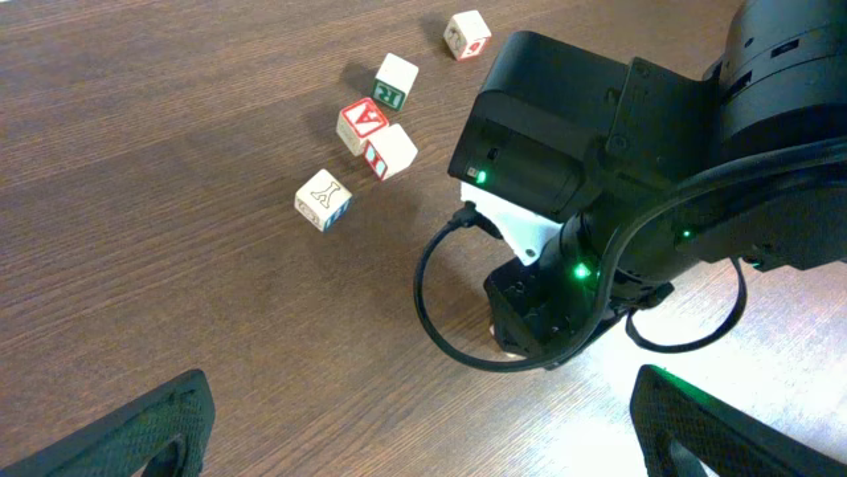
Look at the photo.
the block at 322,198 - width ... 37 mm.
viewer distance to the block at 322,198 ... 318 mm.
